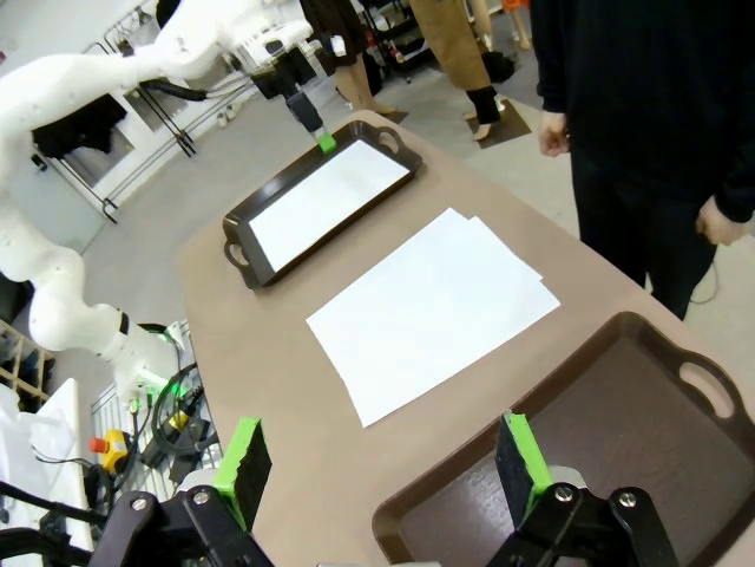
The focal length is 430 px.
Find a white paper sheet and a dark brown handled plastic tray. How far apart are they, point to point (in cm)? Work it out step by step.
White paper sheet: pixel (452, 294), depth ≈ 58.7 cm
Dark brown handled plastic tray: pixel (615, 416), depth ≈ 40.5 cm
Difference in the image plane ≈ 20.5 cm
Depth difference = 58.7 - 40.5 = 18.2 cm
Total distance = sqrt(difference in the image plane^2 + depth difference^2) = sqrt(20.5^2 + 18.2^2) = 27.4 cm
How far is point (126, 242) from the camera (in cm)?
346.3
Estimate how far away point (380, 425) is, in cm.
52.2
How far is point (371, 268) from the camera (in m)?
0.678
